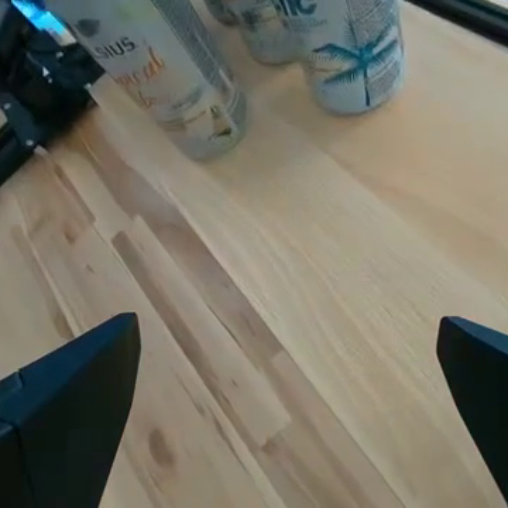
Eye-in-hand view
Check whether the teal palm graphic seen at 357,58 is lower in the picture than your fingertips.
No.
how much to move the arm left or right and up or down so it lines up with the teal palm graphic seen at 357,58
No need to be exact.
That's 2 inches right and 3 inches up.
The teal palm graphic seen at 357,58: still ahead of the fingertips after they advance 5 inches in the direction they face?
yes
